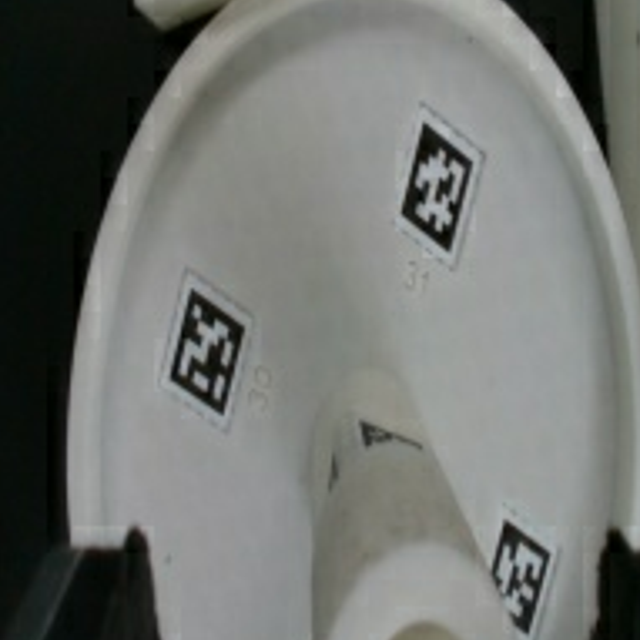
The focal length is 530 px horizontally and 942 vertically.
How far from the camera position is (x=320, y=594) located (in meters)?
0.117

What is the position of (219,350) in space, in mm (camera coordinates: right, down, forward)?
(-36, 6, 190)

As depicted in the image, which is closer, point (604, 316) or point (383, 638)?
point (383, 638)

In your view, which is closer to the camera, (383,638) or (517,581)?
(383,638)

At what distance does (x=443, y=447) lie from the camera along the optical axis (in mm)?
195

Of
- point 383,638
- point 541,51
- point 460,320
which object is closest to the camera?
point 383,638

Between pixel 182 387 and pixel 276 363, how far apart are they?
0.109 ft

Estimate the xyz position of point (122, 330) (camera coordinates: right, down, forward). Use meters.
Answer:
(-0.068, 0.002, 0.186)

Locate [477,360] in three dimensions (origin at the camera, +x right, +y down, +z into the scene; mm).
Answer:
(58, 8, 192)

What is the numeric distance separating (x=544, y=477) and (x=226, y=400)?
120 millimetres

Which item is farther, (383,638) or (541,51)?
(541,51)

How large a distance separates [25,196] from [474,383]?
16.2 centimetres

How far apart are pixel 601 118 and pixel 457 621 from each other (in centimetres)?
13.8

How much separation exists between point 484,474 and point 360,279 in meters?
0.063

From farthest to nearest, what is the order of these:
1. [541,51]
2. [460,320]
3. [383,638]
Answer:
[460,320] → [541,51] → [383,638]

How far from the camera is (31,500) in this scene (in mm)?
197

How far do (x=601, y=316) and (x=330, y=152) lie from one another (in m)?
0.105

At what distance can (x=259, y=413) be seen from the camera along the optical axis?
192mm

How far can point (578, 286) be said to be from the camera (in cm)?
19.0

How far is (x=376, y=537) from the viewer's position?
0.346 feet

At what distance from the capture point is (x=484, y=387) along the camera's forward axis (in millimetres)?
193

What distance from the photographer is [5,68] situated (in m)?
0.183

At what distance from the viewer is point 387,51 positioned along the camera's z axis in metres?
0.181
